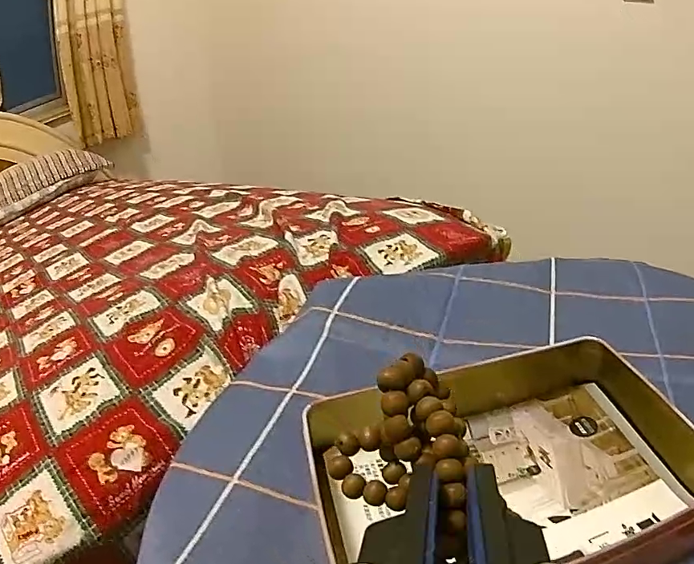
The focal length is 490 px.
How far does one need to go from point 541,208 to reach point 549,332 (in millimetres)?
1197

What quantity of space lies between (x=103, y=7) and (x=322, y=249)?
2.03 metres

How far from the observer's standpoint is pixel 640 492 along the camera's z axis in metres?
0.23

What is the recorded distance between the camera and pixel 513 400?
0.31 metres

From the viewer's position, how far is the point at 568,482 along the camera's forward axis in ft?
0.81

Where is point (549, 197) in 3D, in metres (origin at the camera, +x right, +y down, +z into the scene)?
(0.617, -0.277, 1.437)

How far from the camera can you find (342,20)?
1.68 metres

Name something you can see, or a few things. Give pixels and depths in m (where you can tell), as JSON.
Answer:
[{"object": "open tin", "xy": [671, 413], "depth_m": 0.224}, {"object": "brown wooden bead string", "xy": [419, 409]}, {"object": "printed paper", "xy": [571, 465], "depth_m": 0.257}]

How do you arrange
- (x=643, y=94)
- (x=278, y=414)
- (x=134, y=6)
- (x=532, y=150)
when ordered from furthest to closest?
(x=134, y=6) > (x=532, y=150) > (x=643, y=94) > (x=278, y=414)

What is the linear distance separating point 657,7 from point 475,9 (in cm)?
55.4

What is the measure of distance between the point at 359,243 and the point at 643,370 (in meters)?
0.37

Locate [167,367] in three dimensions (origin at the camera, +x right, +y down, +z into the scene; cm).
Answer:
(-16.7, 7.2, 42.7)

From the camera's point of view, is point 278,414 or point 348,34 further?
point 348,34

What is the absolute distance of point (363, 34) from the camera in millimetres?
1648

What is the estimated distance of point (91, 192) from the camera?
58.86 inches

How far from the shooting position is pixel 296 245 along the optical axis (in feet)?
1.99

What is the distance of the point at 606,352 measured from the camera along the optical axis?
287 millimetres

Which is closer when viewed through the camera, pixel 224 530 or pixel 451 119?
pixel 224 530
